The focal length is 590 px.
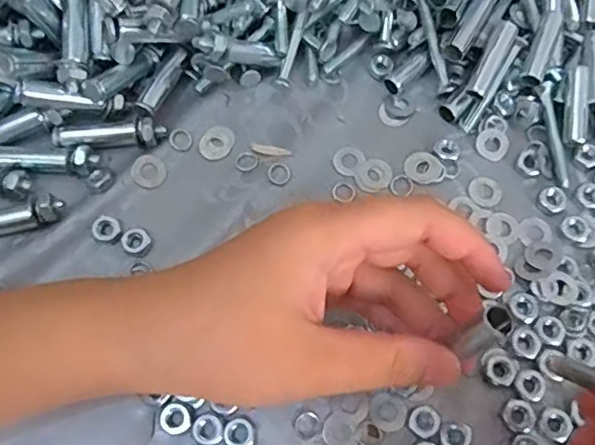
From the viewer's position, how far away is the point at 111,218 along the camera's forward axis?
286 mm

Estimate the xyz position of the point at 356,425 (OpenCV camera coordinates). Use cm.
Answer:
(2.5, 8.8, 25.6)

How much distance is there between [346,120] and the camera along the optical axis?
30.9cm

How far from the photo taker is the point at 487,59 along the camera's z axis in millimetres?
297

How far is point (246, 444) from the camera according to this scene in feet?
0.818

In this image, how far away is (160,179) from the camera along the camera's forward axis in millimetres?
299

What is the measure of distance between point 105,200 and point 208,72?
0.083 metres

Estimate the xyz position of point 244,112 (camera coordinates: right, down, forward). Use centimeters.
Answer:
(-2.8, -5.8, 31.3)

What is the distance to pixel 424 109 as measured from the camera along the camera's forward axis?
31.5cm

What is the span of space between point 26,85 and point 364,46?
17.4 centimetres

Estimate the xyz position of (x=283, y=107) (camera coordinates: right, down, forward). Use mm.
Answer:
(-7, -61, 315)

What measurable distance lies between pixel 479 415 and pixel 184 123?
0.200m

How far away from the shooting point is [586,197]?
294 mm

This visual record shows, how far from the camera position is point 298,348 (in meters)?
0.195

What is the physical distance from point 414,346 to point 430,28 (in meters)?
0.179

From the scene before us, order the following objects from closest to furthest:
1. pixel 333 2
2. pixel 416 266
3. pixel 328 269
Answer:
1. pixel 328 269
2. pixel 416 266
3. pixel 333 2

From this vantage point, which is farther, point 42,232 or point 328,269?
point 42,232

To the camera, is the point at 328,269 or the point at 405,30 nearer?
the point at 328,269

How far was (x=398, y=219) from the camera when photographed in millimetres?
194

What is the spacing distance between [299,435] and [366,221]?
0.114 m

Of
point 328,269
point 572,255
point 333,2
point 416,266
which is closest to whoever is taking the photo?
point 328,269

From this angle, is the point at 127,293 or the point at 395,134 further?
the point at 395,134

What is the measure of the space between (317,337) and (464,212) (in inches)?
5.14
